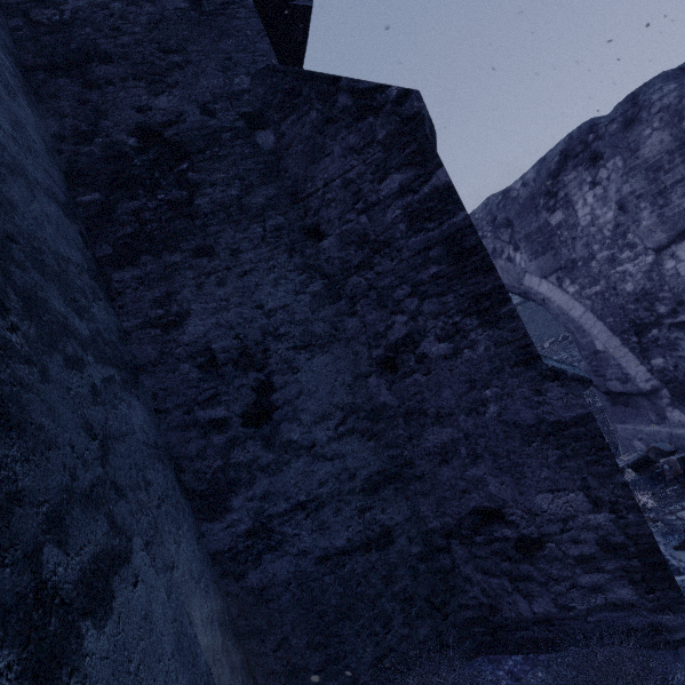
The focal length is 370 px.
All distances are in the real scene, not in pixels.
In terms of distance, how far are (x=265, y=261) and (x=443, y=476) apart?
2.68 metres

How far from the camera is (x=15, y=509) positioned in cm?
112

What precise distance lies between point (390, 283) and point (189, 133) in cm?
255

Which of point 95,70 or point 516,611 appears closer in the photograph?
point 516,611

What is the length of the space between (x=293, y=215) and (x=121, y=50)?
94.0 inches

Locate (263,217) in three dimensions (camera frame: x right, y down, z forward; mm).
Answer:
(-808, -1268, 3699)

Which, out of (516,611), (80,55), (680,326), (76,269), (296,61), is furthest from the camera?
(296,61)

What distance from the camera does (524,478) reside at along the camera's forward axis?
3197mm

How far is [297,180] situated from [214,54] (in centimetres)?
168

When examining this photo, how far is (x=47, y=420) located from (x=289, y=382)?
83.9 inches

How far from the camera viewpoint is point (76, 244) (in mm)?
2822

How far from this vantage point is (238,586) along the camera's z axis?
3.12 m

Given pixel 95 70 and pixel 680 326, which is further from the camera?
pixel 680 326

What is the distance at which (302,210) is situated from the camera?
3800 millimetres

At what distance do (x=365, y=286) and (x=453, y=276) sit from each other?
829 millimetres

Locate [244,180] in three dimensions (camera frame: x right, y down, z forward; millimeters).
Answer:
(-1012, -1663, 3717)

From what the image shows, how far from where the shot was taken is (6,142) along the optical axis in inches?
87.5

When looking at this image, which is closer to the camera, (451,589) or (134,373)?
(134,373)

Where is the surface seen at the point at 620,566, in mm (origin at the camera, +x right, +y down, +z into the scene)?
(2215, 1791, 2990)

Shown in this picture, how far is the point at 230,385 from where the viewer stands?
11.0 feet

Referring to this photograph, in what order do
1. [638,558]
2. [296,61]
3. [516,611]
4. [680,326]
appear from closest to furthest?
[638,558]
[516,611]
[680,326]
[296,61]

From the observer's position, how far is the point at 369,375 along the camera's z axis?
3.64 m

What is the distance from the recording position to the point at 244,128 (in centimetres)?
381
